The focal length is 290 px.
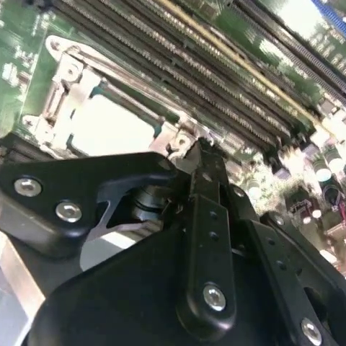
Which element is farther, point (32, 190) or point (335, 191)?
point (335, 191)

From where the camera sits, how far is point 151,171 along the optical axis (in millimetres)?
105

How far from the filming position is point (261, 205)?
7.67 inches

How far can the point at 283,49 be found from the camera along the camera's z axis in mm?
124

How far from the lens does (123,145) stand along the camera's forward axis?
0.17 metres

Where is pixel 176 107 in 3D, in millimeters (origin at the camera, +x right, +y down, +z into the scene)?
(2, -36, 156)

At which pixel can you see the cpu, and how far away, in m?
(111, 126), 0.163 m

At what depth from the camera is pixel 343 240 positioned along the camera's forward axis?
0.18 meters

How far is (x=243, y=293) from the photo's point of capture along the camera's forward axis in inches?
2.94

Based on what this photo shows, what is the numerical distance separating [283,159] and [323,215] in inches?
2.67

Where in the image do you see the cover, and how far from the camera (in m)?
(65,80), 0.153 m

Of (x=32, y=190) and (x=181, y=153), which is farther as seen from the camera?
(x=181, y=153)

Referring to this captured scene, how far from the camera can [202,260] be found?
0.232 feet

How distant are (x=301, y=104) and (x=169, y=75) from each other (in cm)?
6.9

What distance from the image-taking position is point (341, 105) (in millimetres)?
140

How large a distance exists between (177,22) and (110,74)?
4.3cm

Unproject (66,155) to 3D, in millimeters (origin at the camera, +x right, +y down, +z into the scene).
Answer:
(-67, -11, 184)

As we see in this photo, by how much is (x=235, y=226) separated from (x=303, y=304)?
0.124 feet

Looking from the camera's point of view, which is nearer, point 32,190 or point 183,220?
point 32,190
